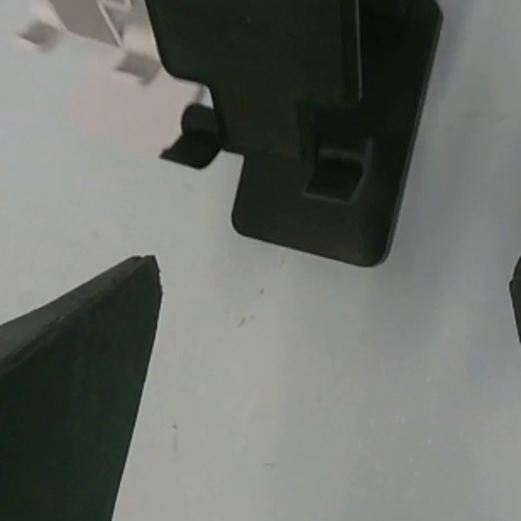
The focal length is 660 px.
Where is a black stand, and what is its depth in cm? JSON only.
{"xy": [310, 56], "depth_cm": 21.5}
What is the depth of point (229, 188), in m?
0.30
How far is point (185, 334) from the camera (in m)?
0.30
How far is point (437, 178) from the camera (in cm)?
26.7
